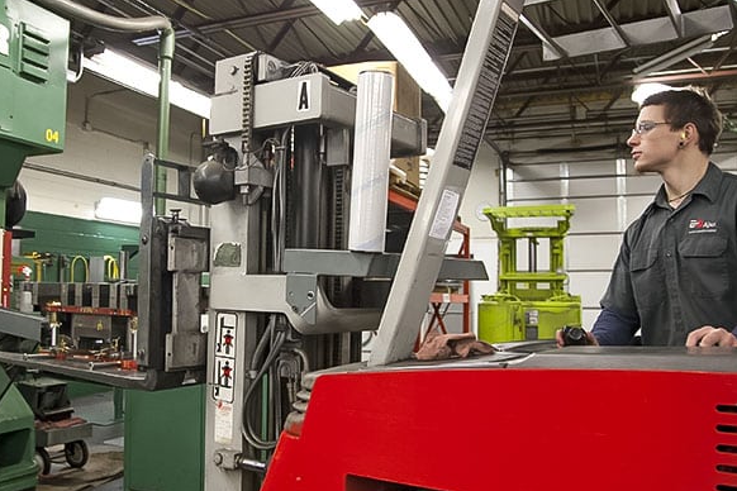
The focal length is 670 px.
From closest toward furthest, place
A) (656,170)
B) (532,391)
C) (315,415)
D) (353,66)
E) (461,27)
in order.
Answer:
(532,391)
(315,415)
(656,170)
(353,66)
(461,27)

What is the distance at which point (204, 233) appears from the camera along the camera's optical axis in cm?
258

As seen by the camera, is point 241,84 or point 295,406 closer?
point 295,406

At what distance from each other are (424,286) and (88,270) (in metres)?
8.08

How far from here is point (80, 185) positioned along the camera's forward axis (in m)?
10.3

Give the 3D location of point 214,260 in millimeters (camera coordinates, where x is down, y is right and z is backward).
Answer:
(56, -592, -2545)

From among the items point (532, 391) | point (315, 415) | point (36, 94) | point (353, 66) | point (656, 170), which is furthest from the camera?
point (36, 94)

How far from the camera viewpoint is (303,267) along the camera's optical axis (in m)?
2.12

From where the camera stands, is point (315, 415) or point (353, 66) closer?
point (315, 415)

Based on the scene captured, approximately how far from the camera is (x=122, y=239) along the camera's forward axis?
9.99 m

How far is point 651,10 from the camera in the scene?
328 inches

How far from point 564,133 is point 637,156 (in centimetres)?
1159

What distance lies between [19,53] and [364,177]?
139 inches

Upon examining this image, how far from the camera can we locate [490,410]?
144 centimetres

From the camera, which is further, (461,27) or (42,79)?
(461,27)

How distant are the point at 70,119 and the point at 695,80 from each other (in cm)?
915

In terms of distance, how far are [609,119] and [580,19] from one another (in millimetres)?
4464

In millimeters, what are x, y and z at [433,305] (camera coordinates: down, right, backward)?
(801, 855, -8989)

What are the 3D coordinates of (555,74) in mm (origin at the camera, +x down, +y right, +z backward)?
(-2597, 2815, -10538)

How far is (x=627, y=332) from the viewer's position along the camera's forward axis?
251 cm

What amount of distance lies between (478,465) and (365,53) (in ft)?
27.2

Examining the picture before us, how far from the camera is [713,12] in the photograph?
85.3 inches

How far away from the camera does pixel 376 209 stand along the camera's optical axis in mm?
2037
